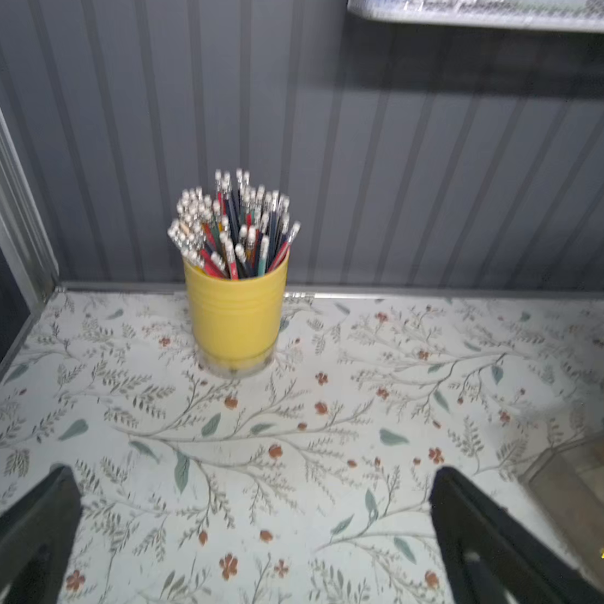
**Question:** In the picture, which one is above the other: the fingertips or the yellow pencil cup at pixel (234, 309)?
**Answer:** The yellow pencil cup at pixel (234, 309).

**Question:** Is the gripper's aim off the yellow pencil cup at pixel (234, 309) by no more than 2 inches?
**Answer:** No.

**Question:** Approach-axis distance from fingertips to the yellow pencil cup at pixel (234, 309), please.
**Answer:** 25.3 centimetres.

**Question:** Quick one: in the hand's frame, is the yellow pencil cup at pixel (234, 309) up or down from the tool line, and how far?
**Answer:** Down by 10.7 centimetres.

